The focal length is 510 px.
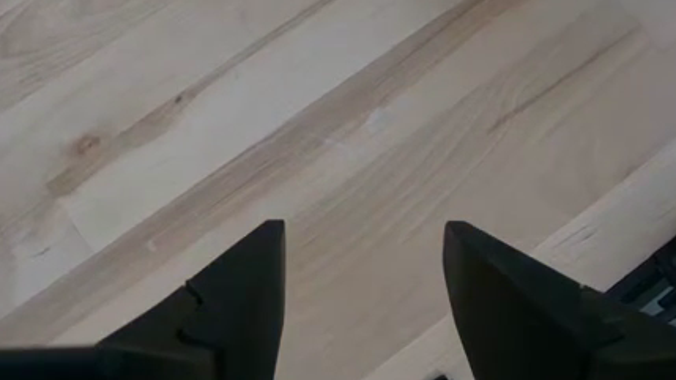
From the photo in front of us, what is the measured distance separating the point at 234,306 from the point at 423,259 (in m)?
0.234

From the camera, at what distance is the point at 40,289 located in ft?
0.904

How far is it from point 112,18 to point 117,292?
0.504 ft

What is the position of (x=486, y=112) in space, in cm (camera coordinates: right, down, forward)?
(8.6, -4.5, 29.7)

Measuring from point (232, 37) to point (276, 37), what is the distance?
0.083 feet

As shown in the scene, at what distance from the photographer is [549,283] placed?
78 millimetres

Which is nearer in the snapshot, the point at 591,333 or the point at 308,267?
the point at 591,333

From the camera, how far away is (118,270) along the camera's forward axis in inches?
10.99

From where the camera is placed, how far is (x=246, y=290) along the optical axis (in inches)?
2.90

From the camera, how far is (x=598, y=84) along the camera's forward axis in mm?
303

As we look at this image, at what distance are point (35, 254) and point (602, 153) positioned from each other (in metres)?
0.328

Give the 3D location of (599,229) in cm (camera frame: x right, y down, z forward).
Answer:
(15.3, 2.3, 30.2)

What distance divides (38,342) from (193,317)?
0.262 m

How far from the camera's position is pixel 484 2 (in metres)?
0.298

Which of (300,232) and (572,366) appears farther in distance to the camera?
(300,232)

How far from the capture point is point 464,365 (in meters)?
0.294

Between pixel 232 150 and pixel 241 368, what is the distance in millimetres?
224

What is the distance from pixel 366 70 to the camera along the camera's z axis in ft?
0.958

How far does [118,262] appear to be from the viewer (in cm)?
27.9

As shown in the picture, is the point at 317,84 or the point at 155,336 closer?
the point at 155,336

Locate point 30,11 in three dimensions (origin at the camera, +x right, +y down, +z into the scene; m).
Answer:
(-0.174, -0.101, 0.277)
